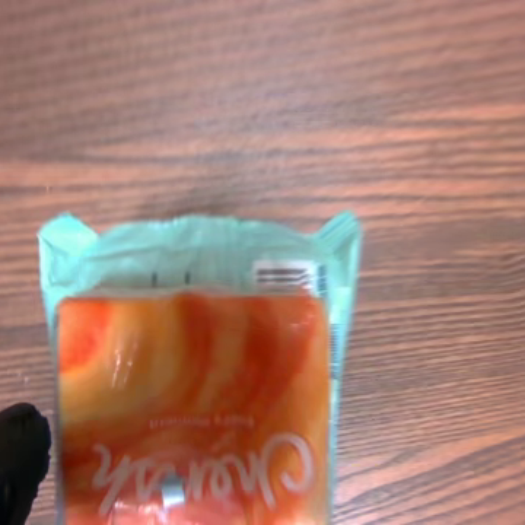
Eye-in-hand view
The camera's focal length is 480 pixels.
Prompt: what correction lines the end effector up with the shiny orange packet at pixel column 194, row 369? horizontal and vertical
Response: 17 mm left / 15 mm up

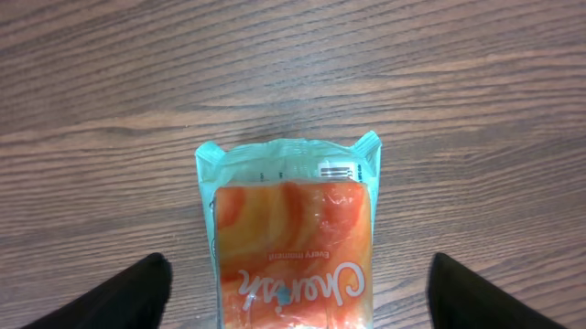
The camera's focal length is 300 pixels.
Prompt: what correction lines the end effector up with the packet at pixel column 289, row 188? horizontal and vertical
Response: 0 mm left / 22 mm up

